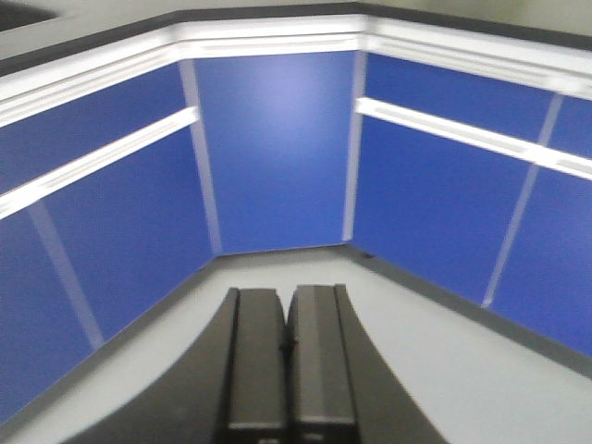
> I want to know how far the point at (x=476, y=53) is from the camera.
84.3 cm.
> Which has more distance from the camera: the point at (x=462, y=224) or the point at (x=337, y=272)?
The point at (x=337, y=272).
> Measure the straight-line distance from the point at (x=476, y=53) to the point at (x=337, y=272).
72.9 cm.
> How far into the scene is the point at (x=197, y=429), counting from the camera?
6.6 cm.
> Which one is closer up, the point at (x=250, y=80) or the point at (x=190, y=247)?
The point at (x=250, y=80).
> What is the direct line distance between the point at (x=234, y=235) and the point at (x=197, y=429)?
120.0 cm.
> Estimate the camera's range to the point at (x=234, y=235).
125.7 cm.
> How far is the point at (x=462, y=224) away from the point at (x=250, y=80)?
58.4 cm.
